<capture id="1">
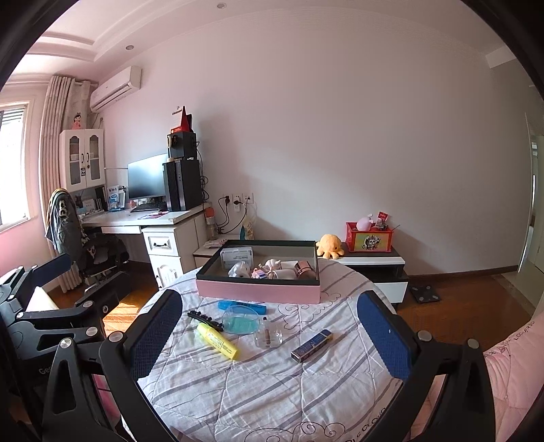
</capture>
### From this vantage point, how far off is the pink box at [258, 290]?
Maybe 44.0cm.

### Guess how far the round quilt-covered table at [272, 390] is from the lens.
23.0cm from the camera.

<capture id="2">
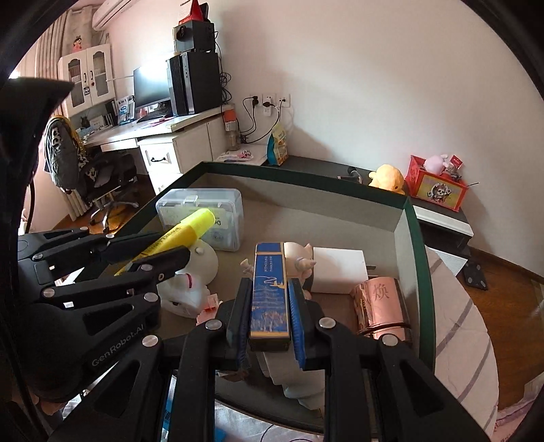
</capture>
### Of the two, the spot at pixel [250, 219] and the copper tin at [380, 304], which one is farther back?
My answer is the spot at pixel [250, 219].

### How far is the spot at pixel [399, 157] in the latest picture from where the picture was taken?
Looks like 95.9cm.

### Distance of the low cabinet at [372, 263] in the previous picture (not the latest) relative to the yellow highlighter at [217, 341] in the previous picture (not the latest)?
Approximately 117.9cm.

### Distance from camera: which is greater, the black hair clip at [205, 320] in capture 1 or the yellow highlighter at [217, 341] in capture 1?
The black hair clip, by depth.

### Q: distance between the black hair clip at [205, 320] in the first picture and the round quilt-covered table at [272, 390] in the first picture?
Looks like 19.7cm.

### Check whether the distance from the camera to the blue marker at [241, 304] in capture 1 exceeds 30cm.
yes

